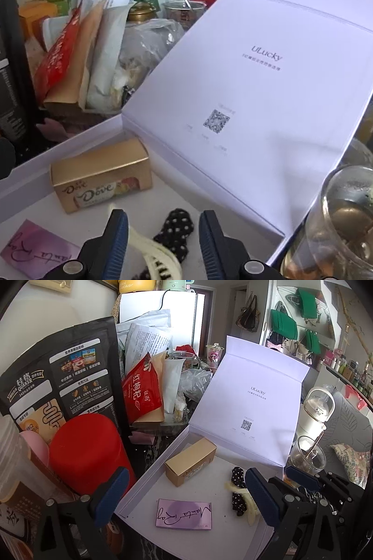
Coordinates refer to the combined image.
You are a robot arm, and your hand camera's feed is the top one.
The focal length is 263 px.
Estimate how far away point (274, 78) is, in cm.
22.4
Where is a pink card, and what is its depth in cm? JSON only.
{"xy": [39, 249], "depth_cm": 21.3}
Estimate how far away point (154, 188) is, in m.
0.28
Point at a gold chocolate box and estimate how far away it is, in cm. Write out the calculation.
Position in the image: (101, 180)
Edge pixels: (54, 189), (149, 160)
Size in pixels = √((149 − 54)² + (189 − 160)²) = 99 px
Physical size ≈ 9.9 cm
Distance = focal length × physical size / size in pixels = 263 × 9.9 / 99 = 26.3 cm
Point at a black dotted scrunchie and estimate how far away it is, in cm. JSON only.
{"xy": [175, 234], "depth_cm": 22.5}
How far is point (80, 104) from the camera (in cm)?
31.4
